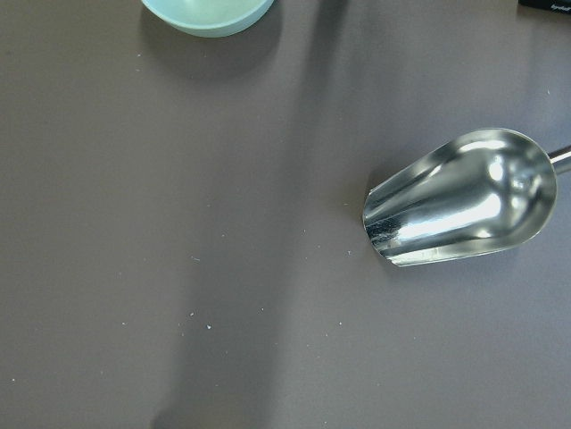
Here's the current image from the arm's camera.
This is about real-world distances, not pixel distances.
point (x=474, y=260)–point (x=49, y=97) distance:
419 mm
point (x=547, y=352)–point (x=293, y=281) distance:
223 mm
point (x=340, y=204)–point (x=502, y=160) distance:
135 mm
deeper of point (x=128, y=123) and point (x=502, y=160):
point (x=128, y=123)
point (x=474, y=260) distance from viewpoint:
357 mm
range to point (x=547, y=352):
348 mm
